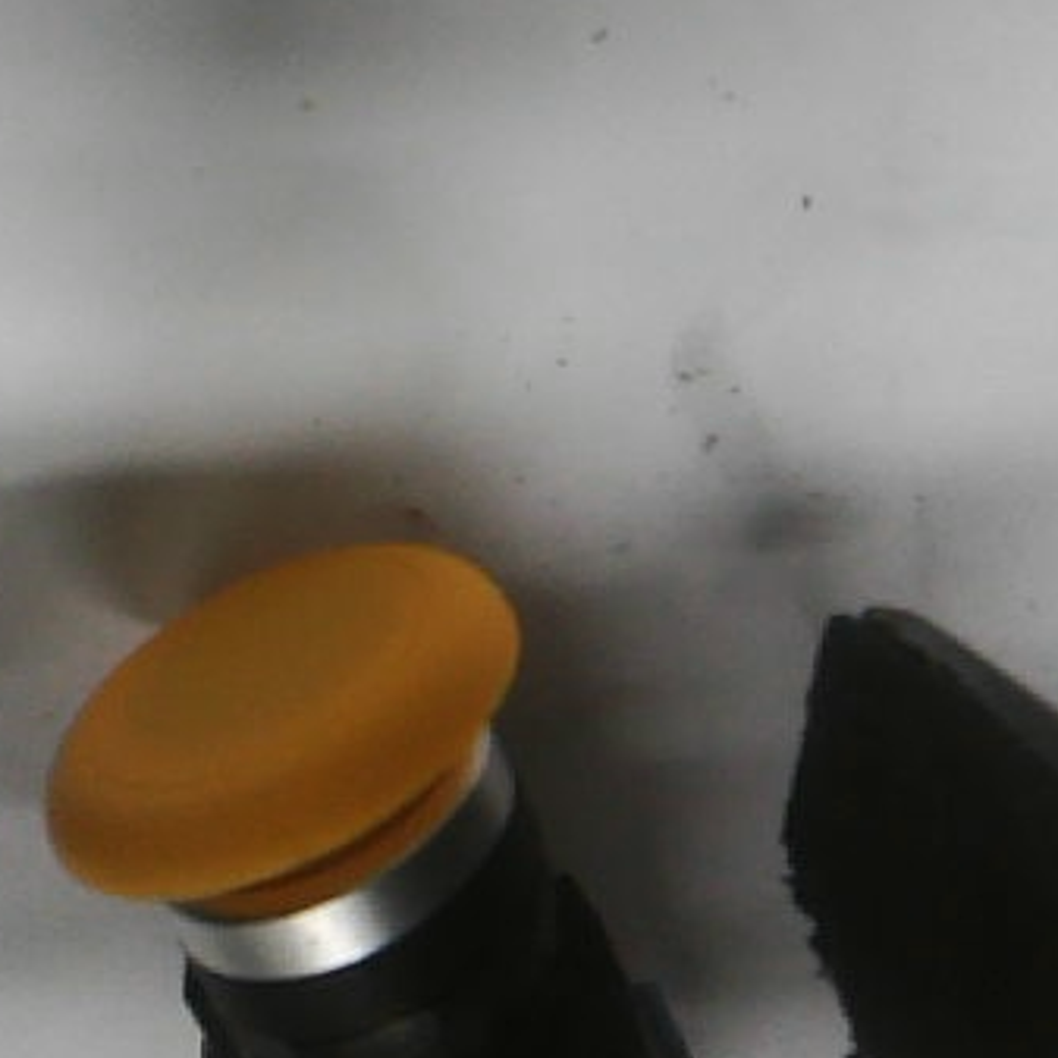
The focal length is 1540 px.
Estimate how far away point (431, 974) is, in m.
0.111
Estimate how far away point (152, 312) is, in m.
0.130
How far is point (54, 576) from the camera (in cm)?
13.3
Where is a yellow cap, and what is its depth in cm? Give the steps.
Location: (274, 748)
Opposite edges: (78, 877), (501, 595)
Span in the image = sqrt((501 - 78)^2 + (877 - 595)^2) = 508 px
True span ≈ 3.8 cm
Distance from the camera = focal length * true span / span in the image = 1540 * 3.8 / 508 = 11.5 cm
